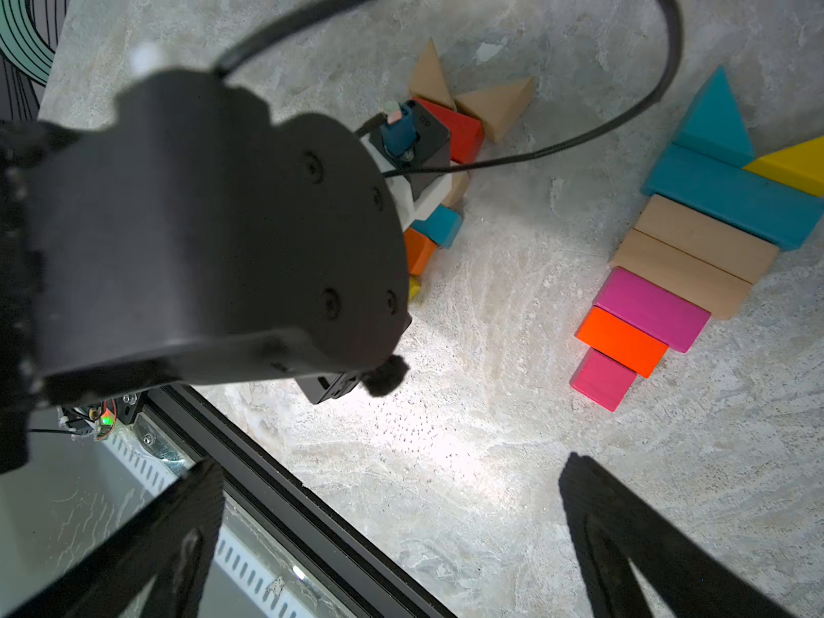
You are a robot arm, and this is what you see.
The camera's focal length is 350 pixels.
> image from the wrist: is it up or down to get on the teal wedge
Needs to go up.
> how far is the pink bar at (651, 307) off the gripper centerline, left or right?
About 176 mm to the right.
> For the next grasp on the teal wedge, shift left or shift right?
Right!
> The teal bar at (734, 195): lateral and vertical shift needed to align the TCP?
Shift 217 mm to the right and 48 mm up.
> How close are the fingertips to the orange block, distance-wise?
The fingertips are 219 mm from the orange block.
> how far r the fingers from the pink cube
Around 211 mm to the pink cube.
> fingertips to the teal wedge, forward component along the gripper's axis only?
180 mm ahead.
> How far in front of the end effector tip, along its axis, is the teal bar at (734, 195)?
Roughly 165 mm ahead of the tips.
